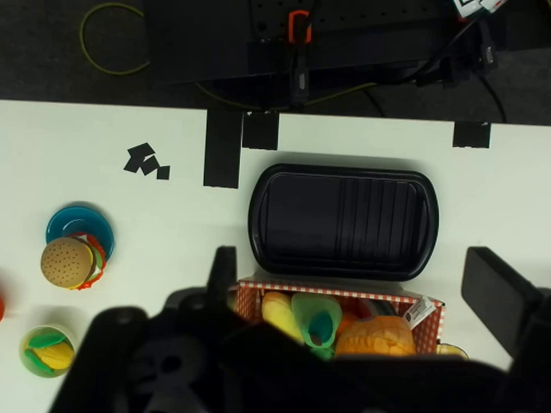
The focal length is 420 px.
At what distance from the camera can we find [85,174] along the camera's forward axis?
1.984ft

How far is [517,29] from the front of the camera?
55.3 cm

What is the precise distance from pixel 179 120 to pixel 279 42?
6.86 inches

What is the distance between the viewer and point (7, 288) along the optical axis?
0.629m

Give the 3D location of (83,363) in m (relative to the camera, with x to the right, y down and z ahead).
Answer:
(-0.042, 0.034, 0.091)

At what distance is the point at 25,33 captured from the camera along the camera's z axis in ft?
4.493

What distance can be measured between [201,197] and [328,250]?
0.199 m

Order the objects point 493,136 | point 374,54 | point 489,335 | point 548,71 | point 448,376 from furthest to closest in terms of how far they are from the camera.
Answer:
point 548,71, point 489,335, point 493,136, point 374,54, point 448,376

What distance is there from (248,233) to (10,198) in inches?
13.93

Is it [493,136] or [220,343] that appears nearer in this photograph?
[220,343]

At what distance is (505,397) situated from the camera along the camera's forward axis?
75 millimetres

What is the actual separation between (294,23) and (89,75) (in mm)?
1089

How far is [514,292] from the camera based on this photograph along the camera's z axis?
12.8cm

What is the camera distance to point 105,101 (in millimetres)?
1390

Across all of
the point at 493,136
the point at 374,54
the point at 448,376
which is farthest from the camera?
the point at 493,136

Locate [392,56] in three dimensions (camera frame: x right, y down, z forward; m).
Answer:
(0.152, -0.196, 0.552)

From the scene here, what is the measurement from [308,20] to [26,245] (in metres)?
0.512

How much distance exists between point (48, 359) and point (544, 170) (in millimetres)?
739

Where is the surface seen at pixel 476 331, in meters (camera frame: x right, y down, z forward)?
(0.299, 0.187, 0.634)

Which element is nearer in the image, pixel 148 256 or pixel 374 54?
pixel 374 54

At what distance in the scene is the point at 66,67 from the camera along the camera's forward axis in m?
1.380

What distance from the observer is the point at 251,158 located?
1.966 ft

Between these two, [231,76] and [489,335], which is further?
[489,335]
